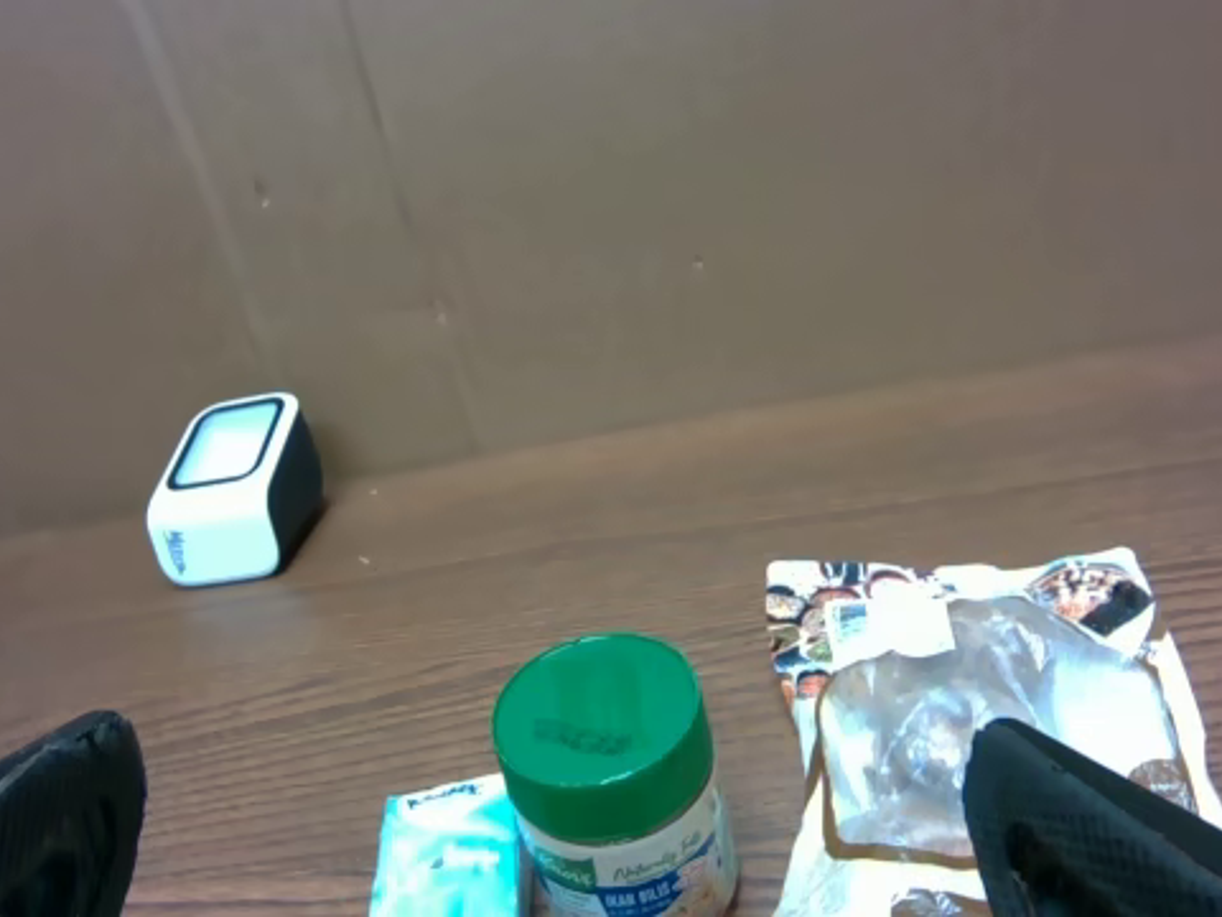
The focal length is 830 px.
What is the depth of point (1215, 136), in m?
0.51
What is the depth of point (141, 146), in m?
0.57
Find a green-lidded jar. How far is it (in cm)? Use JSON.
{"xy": [612, 762], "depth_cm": 22.6}
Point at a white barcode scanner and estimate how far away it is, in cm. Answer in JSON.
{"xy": [235, 490], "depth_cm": 53.5}
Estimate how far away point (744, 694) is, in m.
0.36
